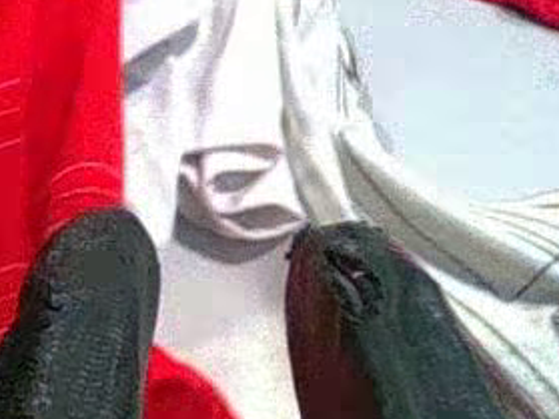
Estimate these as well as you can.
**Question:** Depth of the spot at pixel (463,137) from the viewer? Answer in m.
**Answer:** 0.391

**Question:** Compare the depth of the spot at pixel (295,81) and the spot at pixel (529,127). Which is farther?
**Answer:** spot at pixel (529,127)

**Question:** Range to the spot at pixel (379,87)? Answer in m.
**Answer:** 0.435

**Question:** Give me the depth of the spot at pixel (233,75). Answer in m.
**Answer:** 0.261

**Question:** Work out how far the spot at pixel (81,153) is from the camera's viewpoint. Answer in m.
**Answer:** 0.210

